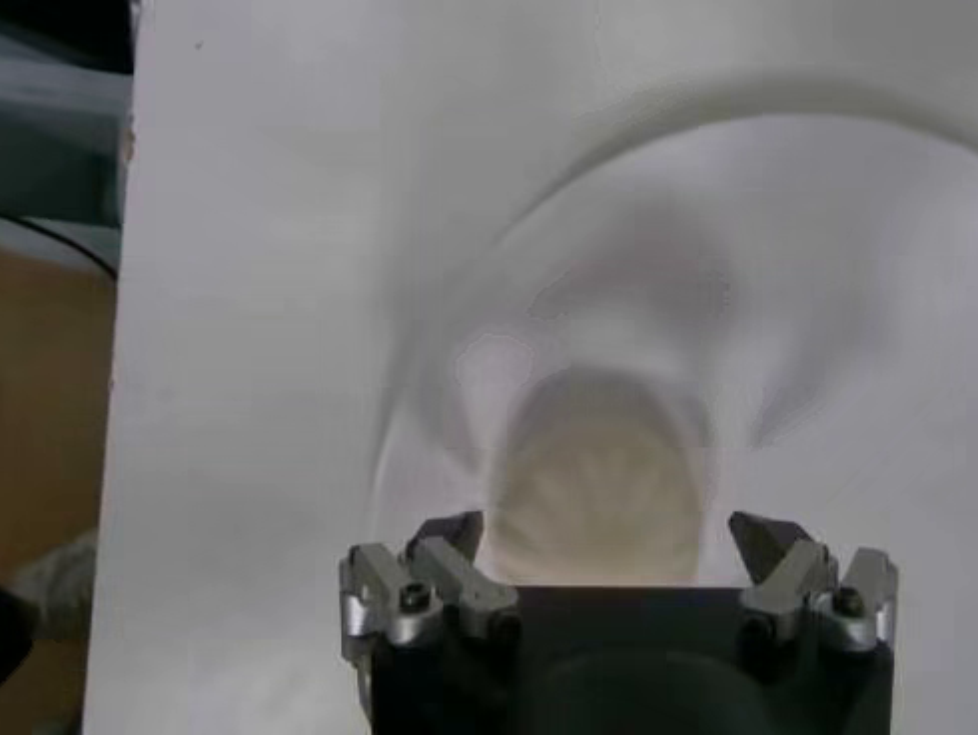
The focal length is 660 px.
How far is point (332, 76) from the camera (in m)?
0.248
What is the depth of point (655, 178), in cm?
23.9
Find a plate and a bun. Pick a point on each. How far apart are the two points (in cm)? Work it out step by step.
Plate: pixel (973, 358), depth ≈ 26.0 cm
Bun: pixel (595, 480), depth ≈ 25.9 cm
Difference in the image plane ≈ 15.9 cm
Depth difference = 26.0 - 25.9 = 0.1 cm
Total distance = √(difference in the image plane² + depth difference²) = √(15.9² + 0.1²) = 15.9 cm
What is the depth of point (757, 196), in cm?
24.6
